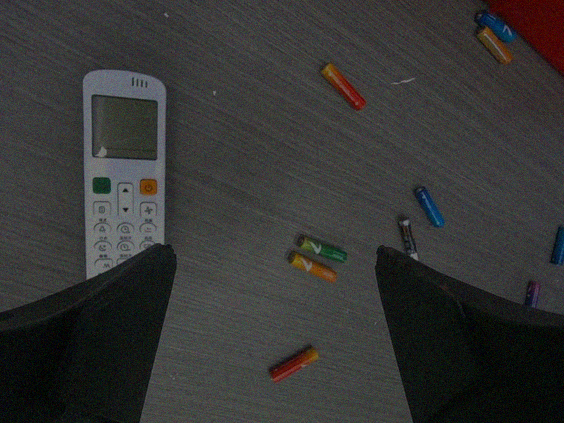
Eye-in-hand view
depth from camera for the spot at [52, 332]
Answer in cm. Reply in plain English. I'd say 7.0 centimeters.
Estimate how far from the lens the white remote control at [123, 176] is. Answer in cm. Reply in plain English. 20.6 centimeters, roughly.
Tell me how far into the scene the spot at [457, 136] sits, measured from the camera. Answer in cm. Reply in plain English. Maybe 31.3 centimeters.
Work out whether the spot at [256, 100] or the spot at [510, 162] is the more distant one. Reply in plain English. I think the spot at [510, 162].
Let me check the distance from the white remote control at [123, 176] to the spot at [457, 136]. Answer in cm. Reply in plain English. roughly 28.0 centimeters
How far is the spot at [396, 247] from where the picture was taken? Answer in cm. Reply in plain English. Around 30.9 centimeters.
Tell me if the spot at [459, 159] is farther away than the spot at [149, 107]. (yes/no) yes
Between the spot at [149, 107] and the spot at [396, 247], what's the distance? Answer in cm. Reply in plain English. Roughly 22.9 centimeters in a straight line.
